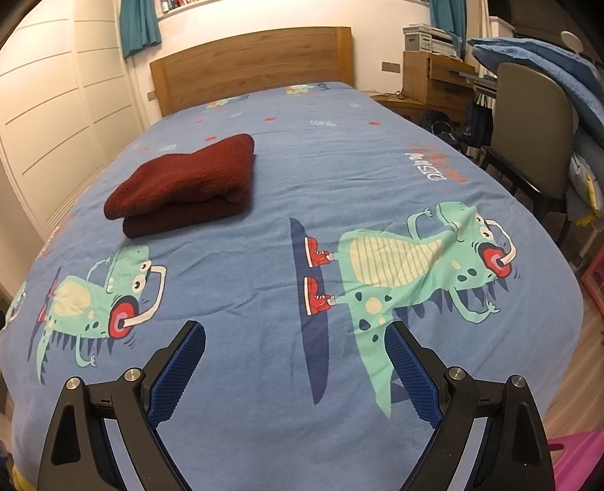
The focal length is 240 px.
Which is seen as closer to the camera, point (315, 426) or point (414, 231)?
point (315, 426)

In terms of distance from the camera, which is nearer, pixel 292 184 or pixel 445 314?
pixel 445 314

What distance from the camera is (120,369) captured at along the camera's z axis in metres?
0.209

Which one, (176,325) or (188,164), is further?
(188,164)

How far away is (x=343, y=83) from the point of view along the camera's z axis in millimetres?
1490

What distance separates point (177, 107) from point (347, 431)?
2.242 meters

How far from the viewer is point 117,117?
50.85 inches

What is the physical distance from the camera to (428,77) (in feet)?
4.052

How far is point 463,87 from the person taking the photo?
1251mm

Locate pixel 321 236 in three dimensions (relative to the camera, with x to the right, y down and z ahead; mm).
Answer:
(28, -12, 344)

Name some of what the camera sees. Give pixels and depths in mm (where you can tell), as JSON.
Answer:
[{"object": "wooden desk", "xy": [431, 81], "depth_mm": 1258}, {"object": "grey chair", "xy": [532, 116]}, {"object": "pink box", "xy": [579, 453]}]

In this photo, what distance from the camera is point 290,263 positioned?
312 millimetres

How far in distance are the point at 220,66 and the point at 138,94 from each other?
82.0 centimetres

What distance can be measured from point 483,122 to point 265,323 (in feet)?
6.149

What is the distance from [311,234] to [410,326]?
184 mm

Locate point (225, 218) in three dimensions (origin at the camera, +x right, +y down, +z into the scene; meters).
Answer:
(-0.125, -0.045, 0.384)

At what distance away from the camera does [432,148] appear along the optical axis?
1.956 ft

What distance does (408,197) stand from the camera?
40.2 cm
